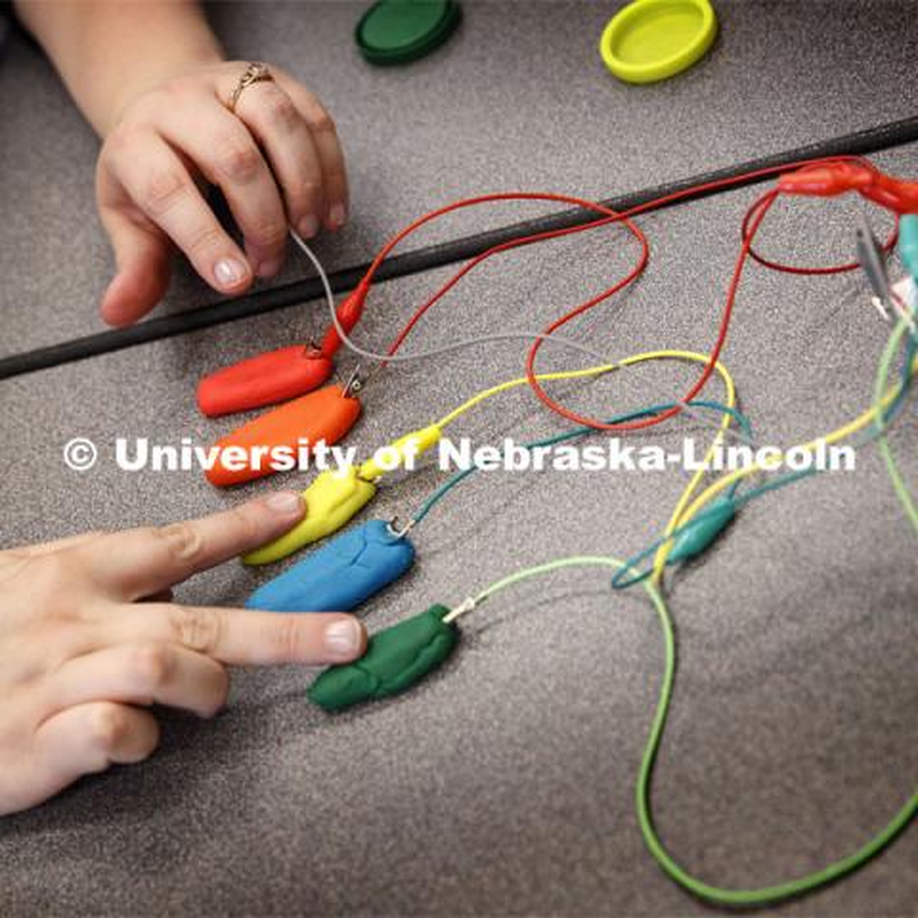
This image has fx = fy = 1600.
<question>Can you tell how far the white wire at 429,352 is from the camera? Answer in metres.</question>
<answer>Roughly 0.537 metres.</answer>
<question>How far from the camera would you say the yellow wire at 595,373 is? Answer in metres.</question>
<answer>The camera is 0.511 metres from the yellow wire at 595,373.</answer>
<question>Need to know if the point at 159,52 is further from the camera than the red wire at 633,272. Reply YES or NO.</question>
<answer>YES</answer>
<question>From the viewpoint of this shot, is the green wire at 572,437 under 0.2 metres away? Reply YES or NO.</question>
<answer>NO</answer>
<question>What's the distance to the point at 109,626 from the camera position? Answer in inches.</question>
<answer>Depth: 18.5 inches.</answer>
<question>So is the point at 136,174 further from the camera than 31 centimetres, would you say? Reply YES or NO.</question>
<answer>YES</answer>
